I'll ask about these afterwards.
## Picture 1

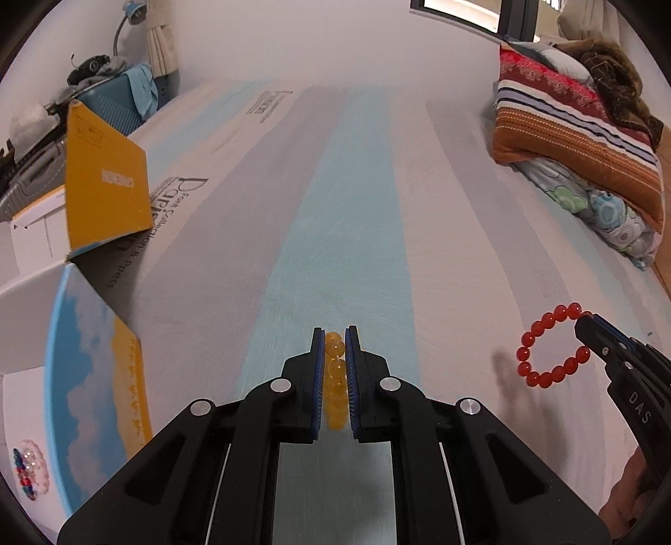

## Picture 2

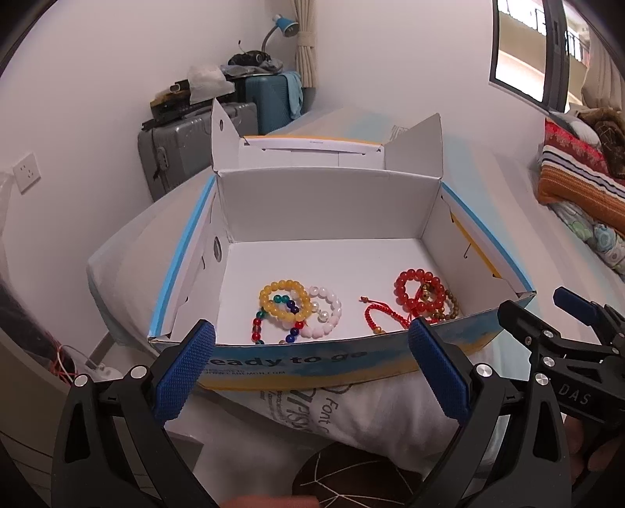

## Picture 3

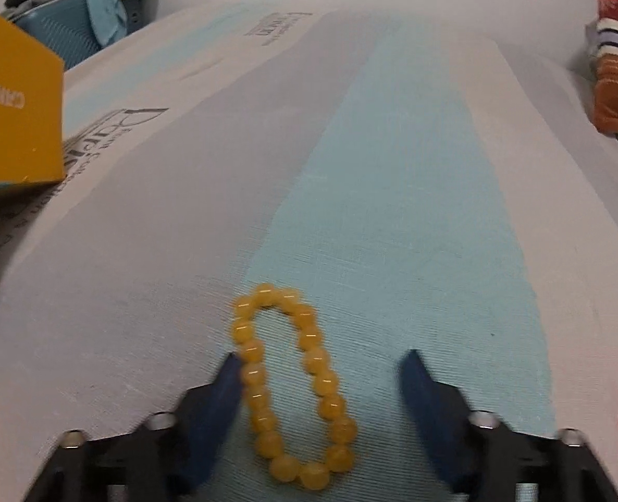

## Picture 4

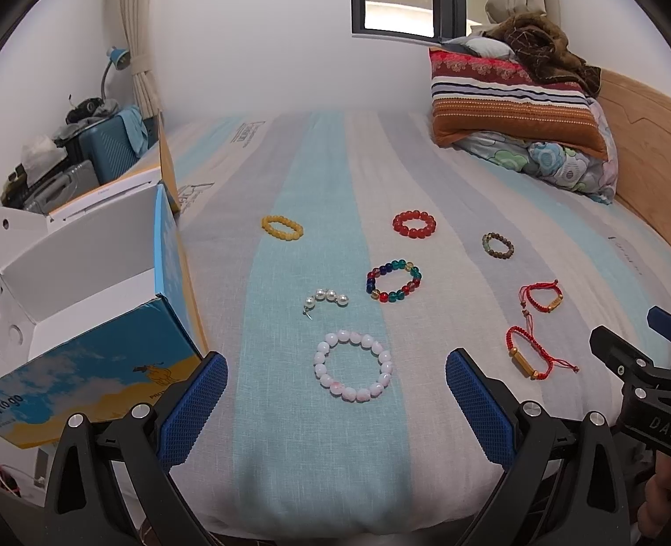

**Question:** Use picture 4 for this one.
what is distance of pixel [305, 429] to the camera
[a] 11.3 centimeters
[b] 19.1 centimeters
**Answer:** [b]

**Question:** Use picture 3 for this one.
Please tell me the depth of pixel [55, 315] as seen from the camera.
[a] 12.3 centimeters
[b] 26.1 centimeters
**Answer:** [a]

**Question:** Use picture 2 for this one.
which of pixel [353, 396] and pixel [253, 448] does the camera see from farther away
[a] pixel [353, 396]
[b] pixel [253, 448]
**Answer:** [b]

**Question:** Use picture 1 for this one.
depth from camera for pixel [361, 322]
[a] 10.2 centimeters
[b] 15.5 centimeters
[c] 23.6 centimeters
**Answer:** [c]

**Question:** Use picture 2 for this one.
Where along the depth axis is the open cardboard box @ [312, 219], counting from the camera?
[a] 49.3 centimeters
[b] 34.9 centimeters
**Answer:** [b]

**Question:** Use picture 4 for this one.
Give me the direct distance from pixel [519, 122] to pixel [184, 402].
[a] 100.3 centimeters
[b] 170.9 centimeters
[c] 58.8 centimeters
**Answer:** [a]

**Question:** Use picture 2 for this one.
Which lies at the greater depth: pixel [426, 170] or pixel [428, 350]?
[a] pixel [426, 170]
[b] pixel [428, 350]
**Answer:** [a]

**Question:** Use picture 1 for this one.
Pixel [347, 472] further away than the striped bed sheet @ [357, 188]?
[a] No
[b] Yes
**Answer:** [a]

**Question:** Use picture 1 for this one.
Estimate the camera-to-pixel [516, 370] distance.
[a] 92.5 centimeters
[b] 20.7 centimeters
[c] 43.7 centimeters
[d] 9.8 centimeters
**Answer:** [b]

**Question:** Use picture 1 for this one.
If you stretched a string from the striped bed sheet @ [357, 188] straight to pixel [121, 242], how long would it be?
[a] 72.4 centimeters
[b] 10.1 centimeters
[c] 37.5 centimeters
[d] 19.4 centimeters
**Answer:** [c]

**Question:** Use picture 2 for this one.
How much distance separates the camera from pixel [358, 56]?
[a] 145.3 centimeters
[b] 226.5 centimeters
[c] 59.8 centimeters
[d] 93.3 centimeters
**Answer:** [d]

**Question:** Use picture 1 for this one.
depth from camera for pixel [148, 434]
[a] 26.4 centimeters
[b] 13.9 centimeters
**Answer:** [b]

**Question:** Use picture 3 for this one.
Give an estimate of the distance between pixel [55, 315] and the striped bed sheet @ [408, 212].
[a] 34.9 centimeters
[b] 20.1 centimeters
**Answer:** [b]

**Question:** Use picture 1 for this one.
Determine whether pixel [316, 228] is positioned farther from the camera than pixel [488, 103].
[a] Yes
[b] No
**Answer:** [b]

